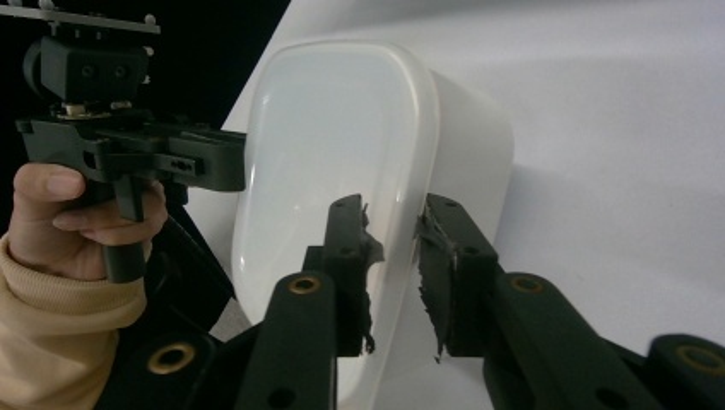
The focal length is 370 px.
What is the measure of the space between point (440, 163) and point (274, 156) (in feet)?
0.301

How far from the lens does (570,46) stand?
0.179 metres

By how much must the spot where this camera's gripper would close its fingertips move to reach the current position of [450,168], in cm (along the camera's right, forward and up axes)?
(1.8, 0.1, 1.8)

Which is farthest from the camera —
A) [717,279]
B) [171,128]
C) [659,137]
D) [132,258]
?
[132,258]

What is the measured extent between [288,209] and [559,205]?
11.7 centimetres

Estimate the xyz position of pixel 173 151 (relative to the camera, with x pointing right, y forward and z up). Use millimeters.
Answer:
(-94, 185, 27)

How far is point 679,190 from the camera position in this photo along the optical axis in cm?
12.9

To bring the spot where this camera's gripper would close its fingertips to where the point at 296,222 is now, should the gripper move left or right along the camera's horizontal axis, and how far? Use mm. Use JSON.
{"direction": "left", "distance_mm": 38}

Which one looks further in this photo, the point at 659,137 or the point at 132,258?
the point at 132,258

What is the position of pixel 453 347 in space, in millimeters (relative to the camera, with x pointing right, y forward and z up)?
(19, 76, -29)

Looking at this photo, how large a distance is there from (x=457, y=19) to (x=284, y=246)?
0.186 meters

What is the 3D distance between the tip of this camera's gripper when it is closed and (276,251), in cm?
8.2

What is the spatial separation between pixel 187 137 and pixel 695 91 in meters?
0.218

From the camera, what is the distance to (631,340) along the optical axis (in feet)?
0.405

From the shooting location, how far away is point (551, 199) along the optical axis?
0.159m

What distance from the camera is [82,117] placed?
0.206 meters

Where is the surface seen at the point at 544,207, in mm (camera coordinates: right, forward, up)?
(79, 160, -1)

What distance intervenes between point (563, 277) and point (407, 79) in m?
0.103

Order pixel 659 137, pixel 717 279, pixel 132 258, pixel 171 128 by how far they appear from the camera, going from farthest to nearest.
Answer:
pixel 132 258
pixel 171 128
pixel 659 137
pixel 717 279

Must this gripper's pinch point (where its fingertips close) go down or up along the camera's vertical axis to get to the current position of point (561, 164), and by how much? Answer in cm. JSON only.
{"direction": "up", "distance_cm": 2.4}

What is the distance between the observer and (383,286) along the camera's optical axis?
98 millimetres

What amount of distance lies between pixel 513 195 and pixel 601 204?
36mm

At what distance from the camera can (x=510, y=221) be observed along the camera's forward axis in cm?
16.8

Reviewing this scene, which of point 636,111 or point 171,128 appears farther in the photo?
point 171,128

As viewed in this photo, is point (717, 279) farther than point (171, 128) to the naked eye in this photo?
No

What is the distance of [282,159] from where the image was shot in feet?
0.550

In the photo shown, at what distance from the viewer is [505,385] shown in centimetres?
6.5
